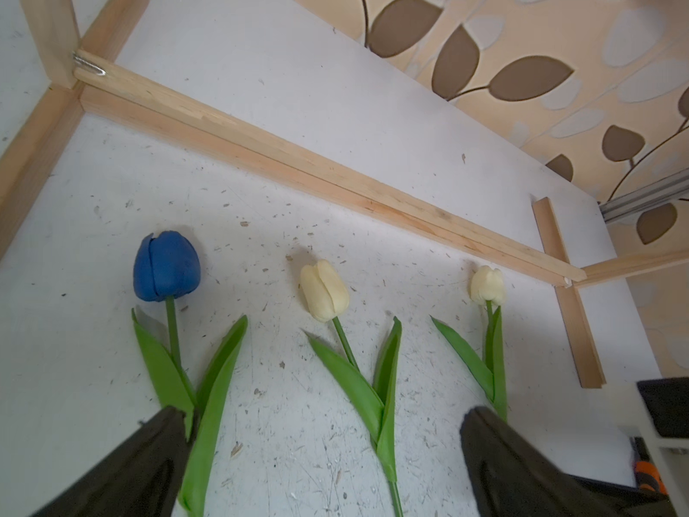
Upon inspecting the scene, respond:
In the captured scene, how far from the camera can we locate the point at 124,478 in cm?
6.3

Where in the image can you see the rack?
(317, 165)

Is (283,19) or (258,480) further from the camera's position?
(283,19)

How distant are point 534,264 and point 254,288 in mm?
360

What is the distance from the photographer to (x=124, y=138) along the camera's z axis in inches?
8.14

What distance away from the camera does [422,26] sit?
1.372 feet

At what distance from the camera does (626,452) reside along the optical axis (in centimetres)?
39.6

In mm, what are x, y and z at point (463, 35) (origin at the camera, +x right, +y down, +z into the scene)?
(170, -301, 426)

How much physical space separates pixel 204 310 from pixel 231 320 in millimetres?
20

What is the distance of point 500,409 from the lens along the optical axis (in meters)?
0.30

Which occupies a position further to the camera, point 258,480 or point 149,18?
point 149,18

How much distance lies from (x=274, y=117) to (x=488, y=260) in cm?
30.5

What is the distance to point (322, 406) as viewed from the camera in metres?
0.22

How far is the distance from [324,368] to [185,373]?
0.10 meters

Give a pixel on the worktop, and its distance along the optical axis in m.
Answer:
(48,358), 0.147 m

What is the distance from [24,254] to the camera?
0.16 metres

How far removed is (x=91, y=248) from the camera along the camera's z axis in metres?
0.17

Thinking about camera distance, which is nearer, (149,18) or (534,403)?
(149,18)

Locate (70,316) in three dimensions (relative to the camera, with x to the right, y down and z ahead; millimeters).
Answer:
(-160, 32, 158)
